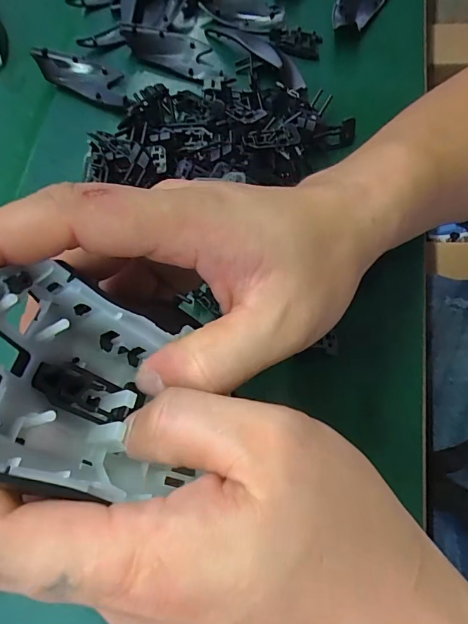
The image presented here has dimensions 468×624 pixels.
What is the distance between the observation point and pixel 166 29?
34.4 centimetres

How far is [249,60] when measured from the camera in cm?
33.9

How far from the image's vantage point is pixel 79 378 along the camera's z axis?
161 millimetres

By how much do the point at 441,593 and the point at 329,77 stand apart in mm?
362

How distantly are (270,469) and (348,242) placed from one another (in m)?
0.098

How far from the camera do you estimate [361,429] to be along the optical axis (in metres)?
0.276

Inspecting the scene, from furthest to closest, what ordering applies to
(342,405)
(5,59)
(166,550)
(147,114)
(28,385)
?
1. (5,59)
2. (147,114)
3. (342,405)
4. (28,385)
5. (166,550)

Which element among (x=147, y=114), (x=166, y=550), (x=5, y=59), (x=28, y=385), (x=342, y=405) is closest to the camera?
(x=166, y=550)

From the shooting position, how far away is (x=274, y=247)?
0.157m

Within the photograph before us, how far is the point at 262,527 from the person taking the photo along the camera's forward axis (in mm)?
116

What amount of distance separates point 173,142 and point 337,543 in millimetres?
268

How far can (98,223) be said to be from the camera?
0.441 ft

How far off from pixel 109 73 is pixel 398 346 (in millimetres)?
301

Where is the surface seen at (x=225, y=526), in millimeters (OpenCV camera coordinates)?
(-2, 58, 115)

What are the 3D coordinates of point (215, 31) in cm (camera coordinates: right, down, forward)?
(-1.6, -23.4, 35.4)

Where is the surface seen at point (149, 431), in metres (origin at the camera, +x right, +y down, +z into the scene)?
(-0.028, 0.040, 0.141)

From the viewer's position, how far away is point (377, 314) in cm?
28.5

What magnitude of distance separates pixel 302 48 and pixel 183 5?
0.108m

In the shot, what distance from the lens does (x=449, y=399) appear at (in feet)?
1.248

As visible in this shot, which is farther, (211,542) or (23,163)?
(23,163)

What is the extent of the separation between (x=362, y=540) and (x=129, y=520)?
66 mm

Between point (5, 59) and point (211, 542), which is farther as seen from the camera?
point (5, 59)

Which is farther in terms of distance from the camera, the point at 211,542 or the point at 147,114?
the point at 147,114
